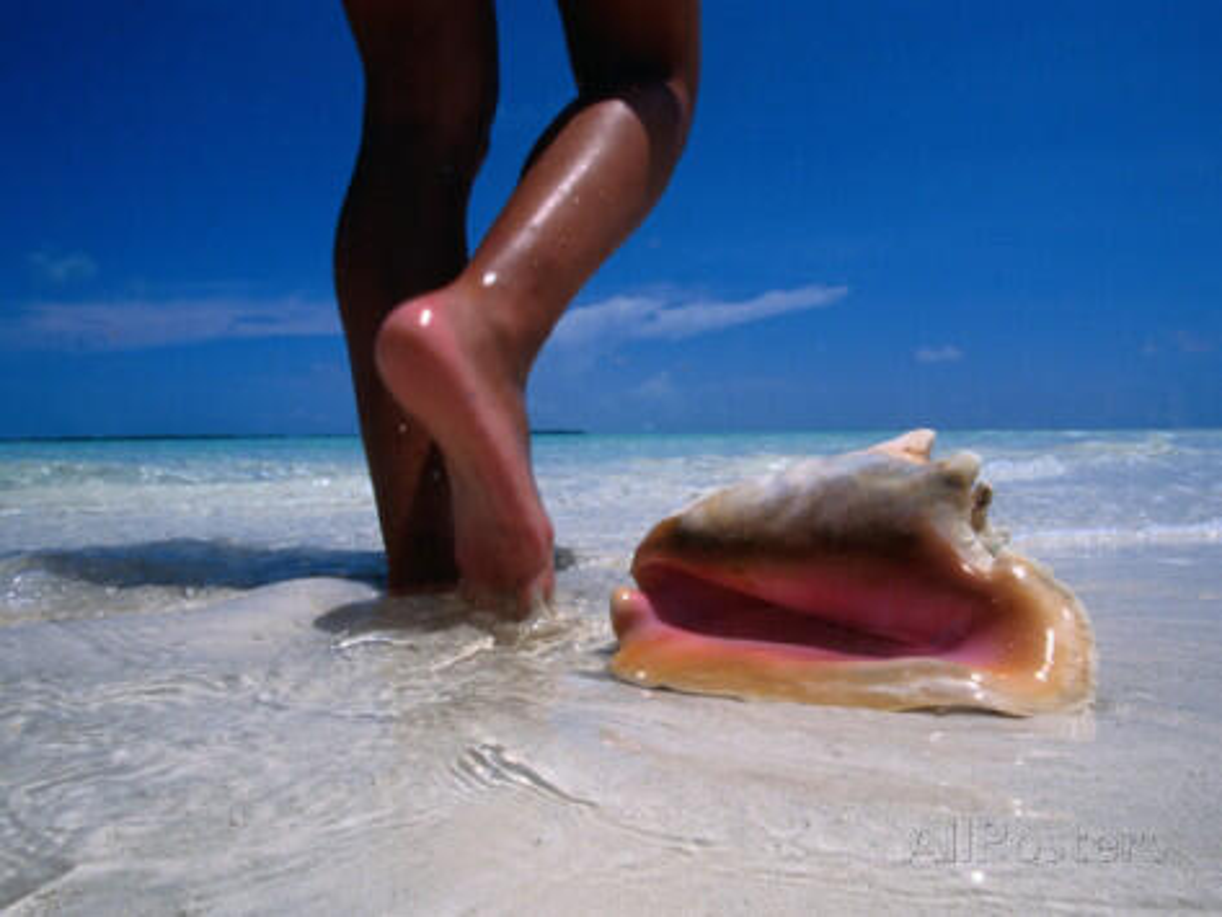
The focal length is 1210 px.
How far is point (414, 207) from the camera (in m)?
0.750
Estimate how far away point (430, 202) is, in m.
0.758
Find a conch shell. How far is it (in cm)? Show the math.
Location: (853, 592)
Endpoints: (616, 592), (1081, 608)
Size in pixels = sqrt((1081 - 616)^2 + (608 - 592)^2) = 465 px
Real size: about 21.0 cm
Distance = focal length * real size / size in pixels = 1210 * 21.0 / 465 = 54.6 cm
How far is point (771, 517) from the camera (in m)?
0.575
